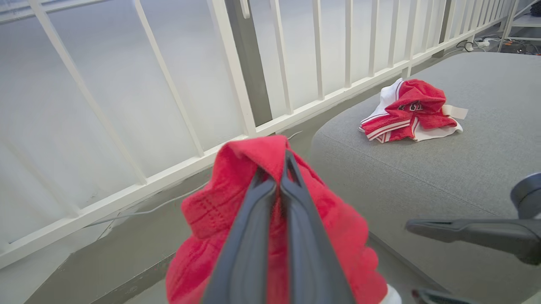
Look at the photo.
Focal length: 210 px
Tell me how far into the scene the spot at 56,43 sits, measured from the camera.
About 42.6 centimeters
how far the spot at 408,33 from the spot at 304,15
About 77.8 centimeters
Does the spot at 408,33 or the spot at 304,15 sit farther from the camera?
The spot at 408,33
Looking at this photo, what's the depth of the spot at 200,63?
About 85.6 centimeters
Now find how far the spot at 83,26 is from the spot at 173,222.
About 70.7 centimeters
